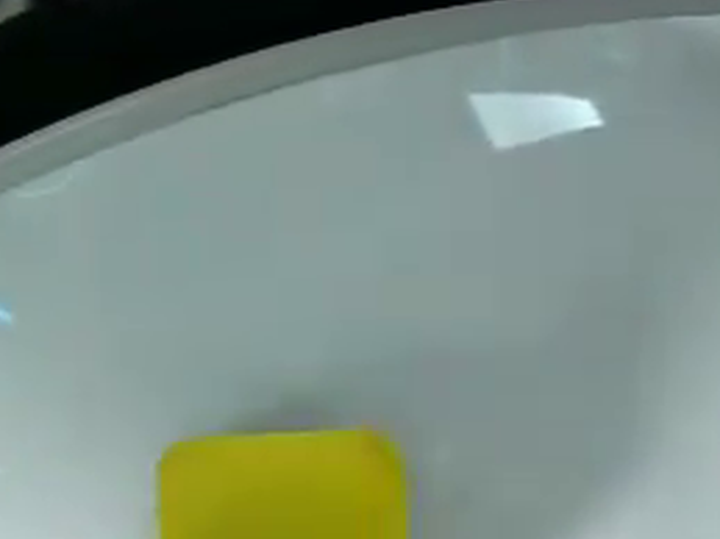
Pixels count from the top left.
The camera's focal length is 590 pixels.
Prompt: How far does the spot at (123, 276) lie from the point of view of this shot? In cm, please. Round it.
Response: 14 centimetres.

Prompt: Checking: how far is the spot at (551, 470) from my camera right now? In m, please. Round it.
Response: 0.14 metres.

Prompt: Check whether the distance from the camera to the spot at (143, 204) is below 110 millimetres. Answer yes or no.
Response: No.

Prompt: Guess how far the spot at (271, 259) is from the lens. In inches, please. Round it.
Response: 6 inches.

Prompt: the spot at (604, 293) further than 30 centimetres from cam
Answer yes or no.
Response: No.

